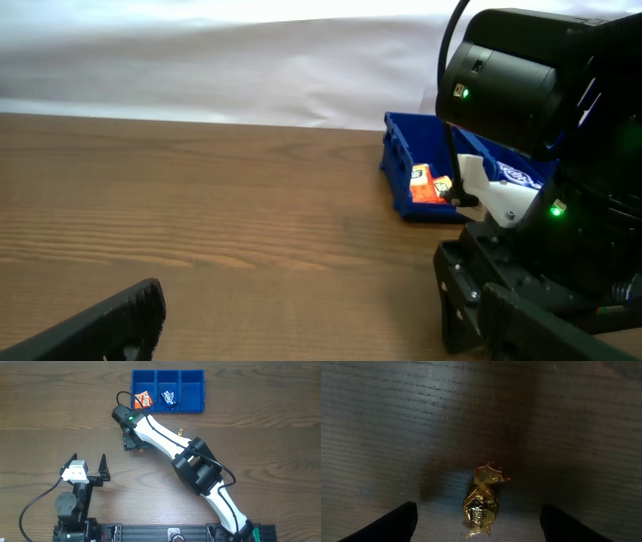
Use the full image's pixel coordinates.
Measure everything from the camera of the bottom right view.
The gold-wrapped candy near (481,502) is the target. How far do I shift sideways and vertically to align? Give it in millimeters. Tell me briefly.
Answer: Needs 0 mm right and 6 mm up to point at the gold-wrapped candy near (481,502).
